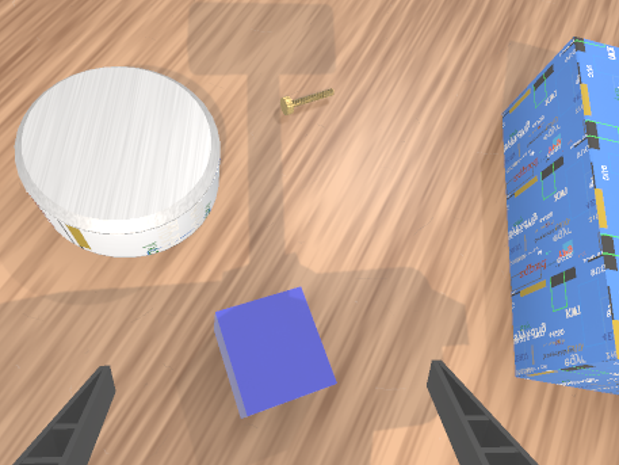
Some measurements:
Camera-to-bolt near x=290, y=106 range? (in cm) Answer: 25.1
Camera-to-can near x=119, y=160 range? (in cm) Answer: 18.7
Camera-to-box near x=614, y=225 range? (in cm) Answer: 19.5
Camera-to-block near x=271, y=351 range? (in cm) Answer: 17.1
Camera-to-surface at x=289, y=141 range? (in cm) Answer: 25.2
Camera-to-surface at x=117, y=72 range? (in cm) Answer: 20.5
